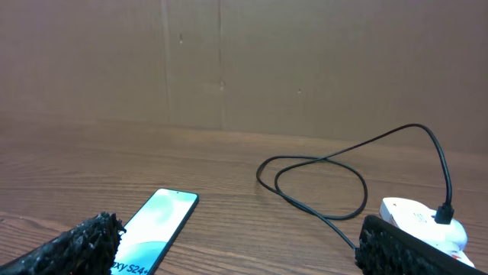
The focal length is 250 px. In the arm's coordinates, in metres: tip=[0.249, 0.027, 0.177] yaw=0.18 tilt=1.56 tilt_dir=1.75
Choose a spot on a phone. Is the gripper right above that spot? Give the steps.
Phone: pixel (156, 228)
Spot straight below the gripper: below the image
Error right in the image ≈ -0.116 m
Error up in the image ≈ 0.181 m
Image right, in the arm's axes = (cos(yaw), sin(yaw)) = (cos(0.18), sin(0.18)) = (0.984, 0.179)
Image up, in the arm's axes = (-sin(yaw), cos(yaw)) = (-0.179, 0.984)
Move = error right × image right + error up × image up = -0.116 × (0.984, 0.179) + 0.181 × (-0.179, 0.984) = (-0.147, 0.157) m
Goal = tip + move = (0.249, 0.027) + (-0.147, 0.157) = (0.102, 0.184) m
Length of the move = √((-0.147)² + 0.157²) = 0.215 m
Lined up (within 0.02 m)? 0.215 ≥ 0.02, so no
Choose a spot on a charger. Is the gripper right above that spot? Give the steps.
Charger: pixel (415, 219)
Spot straight below the gripper: below the image
Error right in the image ≈ 0.210 m
Error up in the image ≈ 0.155 m
Image right, in the arm's axes = (cos(yaw), sin(yaw)) = (cos(0.18), sin(0.18)) = (0.984, 0.179)
Image up, in the arm's axes = (-sin(yaw), cos(yaw)) = (-0.179, 0.984)
Move = error right × image right + error up × image up = 0.210 × (0.984, 0.179) + 0.155 × (-0.179, 0.984) = (0.179, 0.190) m
Goal = tip + move = (0.249, 0.027) + (0.179, 0.190) = (0.428, 0.217) m
Length of the move = √(0.179² + 0.190²) = 0.261 m
Lined up (within 0.02 m)? 0.261 ≥ 0.02, so no
